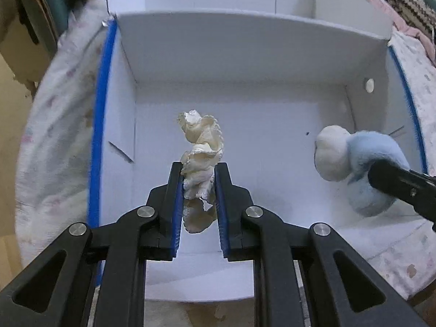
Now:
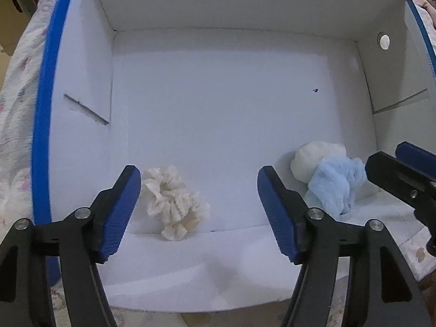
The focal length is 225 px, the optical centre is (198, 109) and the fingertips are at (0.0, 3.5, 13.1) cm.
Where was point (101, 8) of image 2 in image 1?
[128, 65]
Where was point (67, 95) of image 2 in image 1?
[109, 141]
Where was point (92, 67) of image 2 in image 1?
[123, 116]
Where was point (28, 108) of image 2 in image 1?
[57, 143]
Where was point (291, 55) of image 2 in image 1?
[287, 104]
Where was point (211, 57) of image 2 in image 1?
[219, 108]
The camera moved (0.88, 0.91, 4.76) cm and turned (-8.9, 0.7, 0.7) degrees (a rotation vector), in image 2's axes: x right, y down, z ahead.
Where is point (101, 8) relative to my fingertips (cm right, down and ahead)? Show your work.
In image 1: (128, 65)
Lens distortion: too large to triangulate
Depth: about 18.5 cm
Right of the camera: about -9.3 cm
Down from the camera: about -9.8 cm
From the fingertips = (right, down, depth) - fingertips = (-9.3, -9.8, 18.5) - (0.0, 3.5, 13.1) = (-9.3, -13.3, 5.4) cm
Between the fingers? no
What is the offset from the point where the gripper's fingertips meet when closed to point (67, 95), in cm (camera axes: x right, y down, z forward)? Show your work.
In image 1: (109, 141)
Lens distortion: too large to triangulate
Depth: about 12.2 cm
Right of the camera: about -8.2 cm
Down from the camera: about -0.9 cm
From the fingertips = (right, down, depth) - fingertips = (-8.2, -0.9, 12.2) - (0.0, 3.5, 13.1) = (-8.2, -4.4, -0.9) cm
Between the fingers? no
